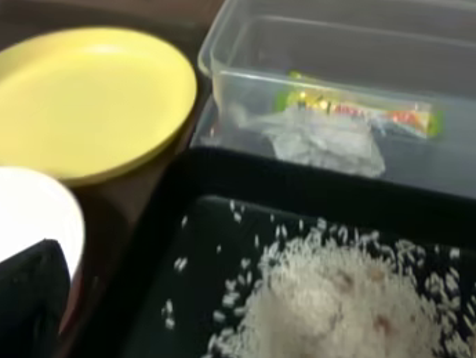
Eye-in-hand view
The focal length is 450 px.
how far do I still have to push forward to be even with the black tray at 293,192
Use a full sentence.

Depth-wise, along the approach, the black tray at 293,192 lies in front of the fingers by 176 mm.

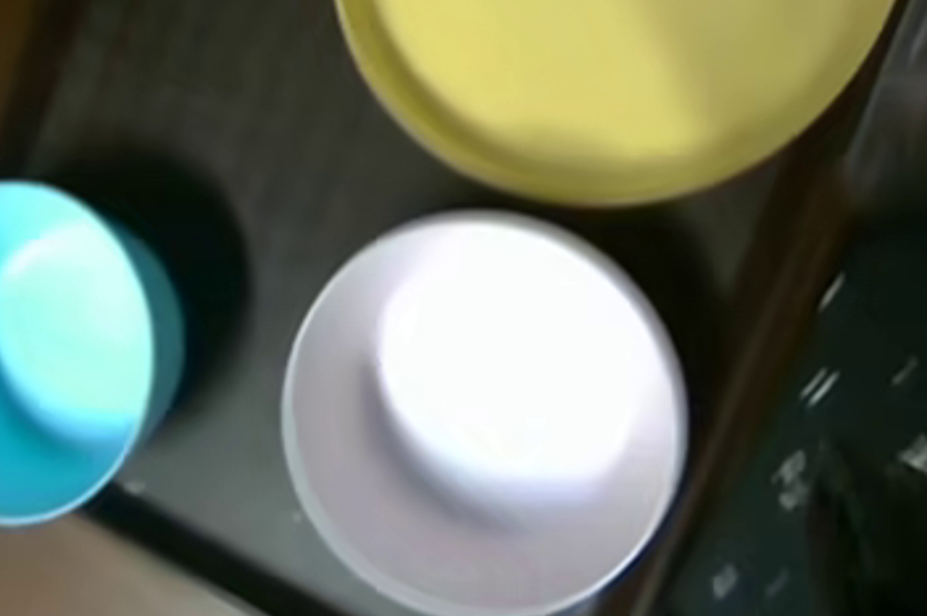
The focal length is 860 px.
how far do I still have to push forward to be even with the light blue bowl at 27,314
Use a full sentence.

Depth-wise, along the approach, the light blue bowl lies in front of the fingers by 227 mm.

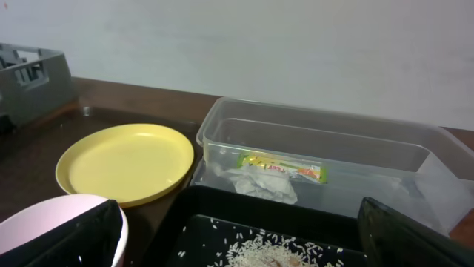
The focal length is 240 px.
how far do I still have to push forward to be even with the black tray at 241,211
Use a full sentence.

Depth-wise, along the approach, the black tray at 241,211 lies in front of the fingers by 147 mm.

